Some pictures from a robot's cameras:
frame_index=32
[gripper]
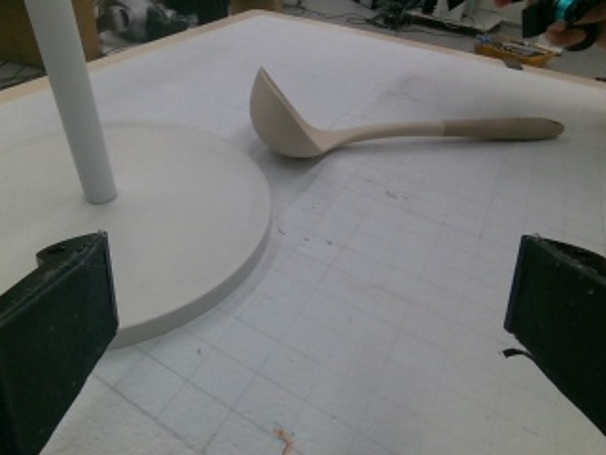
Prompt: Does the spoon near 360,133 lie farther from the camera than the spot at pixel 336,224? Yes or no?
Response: yes

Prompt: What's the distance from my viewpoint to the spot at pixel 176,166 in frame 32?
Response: approx. 28.0 centimetres

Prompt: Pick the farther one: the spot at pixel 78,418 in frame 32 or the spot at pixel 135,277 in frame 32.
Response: the spot at pixel 135,277 in frame 32

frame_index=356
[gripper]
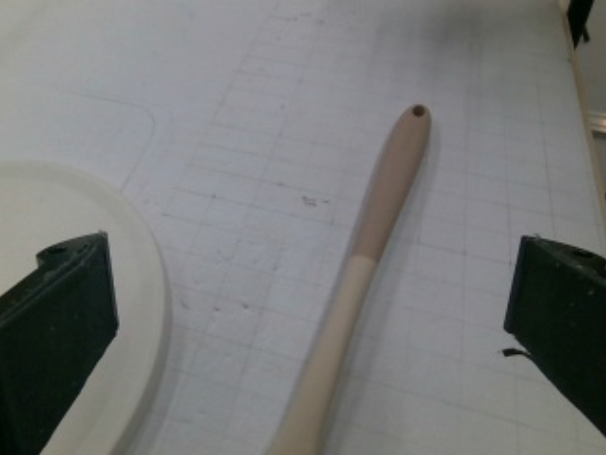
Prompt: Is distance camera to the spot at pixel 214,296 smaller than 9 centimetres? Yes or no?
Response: no

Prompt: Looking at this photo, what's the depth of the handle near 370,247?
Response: approx. 21.2 centimetres

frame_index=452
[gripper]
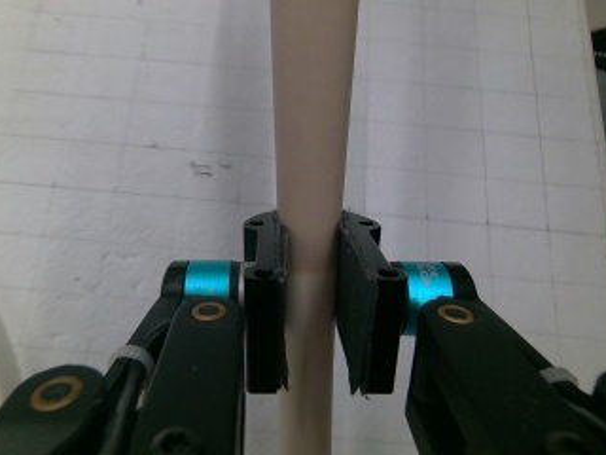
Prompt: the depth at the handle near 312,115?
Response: approx. 8.1 centimetres

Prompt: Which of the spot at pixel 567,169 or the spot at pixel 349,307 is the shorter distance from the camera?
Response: the spot at pixel 349,307

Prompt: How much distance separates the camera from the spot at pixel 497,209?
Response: approx. 16.7 centimetres

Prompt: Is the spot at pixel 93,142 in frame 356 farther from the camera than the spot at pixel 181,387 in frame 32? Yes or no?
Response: yes

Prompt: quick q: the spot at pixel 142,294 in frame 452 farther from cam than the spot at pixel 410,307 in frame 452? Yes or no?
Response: yes

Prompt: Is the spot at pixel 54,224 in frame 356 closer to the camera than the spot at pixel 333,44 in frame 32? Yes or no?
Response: yes

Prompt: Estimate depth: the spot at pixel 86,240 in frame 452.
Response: approx. 14.5 centimetres

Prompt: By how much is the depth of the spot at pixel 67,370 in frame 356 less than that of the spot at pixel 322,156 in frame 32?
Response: 26.6 centimetres

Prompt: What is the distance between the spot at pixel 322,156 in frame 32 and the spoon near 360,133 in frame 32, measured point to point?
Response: approx. 4.1 centimetres

